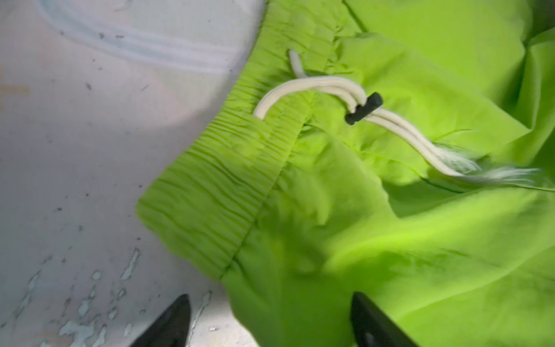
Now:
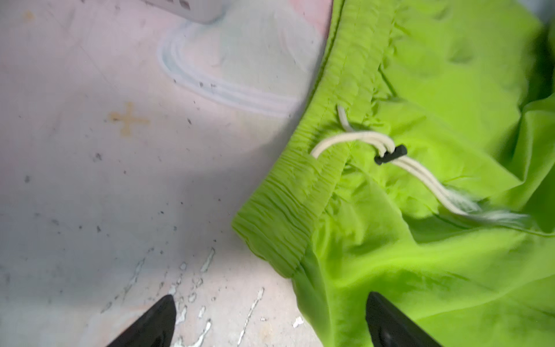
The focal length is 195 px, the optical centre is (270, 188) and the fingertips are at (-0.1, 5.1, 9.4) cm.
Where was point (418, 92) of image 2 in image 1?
[396, 25]
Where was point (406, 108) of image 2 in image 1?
[378, 45]
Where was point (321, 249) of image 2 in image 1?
[274, 237]
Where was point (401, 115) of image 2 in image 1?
[374, 55]
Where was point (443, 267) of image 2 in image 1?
[437, 243]
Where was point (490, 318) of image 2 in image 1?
[496, 296]
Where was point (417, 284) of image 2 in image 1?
[404, 268]
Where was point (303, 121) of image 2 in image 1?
[244, 73]
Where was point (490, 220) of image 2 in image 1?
[492, 180]
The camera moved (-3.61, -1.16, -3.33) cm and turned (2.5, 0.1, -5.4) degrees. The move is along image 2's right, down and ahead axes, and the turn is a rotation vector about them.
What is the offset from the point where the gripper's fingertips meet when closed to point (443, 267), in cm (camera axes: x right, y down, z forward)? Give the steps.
Match in image 1: (437, 243)
Lens distortion: small
Without the rotation = (437, 243) rotated by (-2.5, -0.1, 5.4) degrees = (433, 268)
Disparity in x = 433 − 443 = -10 px
Pixels from centre = 433 − 270 = 163 px
Depth = (focal length × move right − pixels from centre × move ahead) ÷ disparity = (195 × (-3.61) − 163 × (-3.33)) ÷ (-10) = (-703.95 − (-542.79)) ÷ (-10) = -161.16 ÷ (-10) = 16.1 cm
Right of the camera ≈ 14.4 cm
Down from the camera ≈ 6.0 cm
From the fingertips = (right, down, depth) − fingertips = (14.4, 6.0, 16.1) − (-0.1, 5.1, 9.4) = (14.5, 0.9, 6.7) cm
Between the fingers? no
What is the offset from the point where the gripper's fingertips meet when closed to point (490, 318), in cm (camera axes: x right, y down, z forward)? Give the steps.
Match in image 1: (496, 296)
Lens distortion: small, but non-square pixels can throw off triangulation
Estimated depth ≈ 17.8 cm
Right of the camera ≈ 20.3 cm
Down from the camera ≈ 11.0 cm
From the fingertips = (right, down, depth) − fingertips = (20.3, 11.0, 17.8) − (-0.1, 5.1, 9.4) = (20.4, 5.9, 8.4) cm
Between the fingers? no
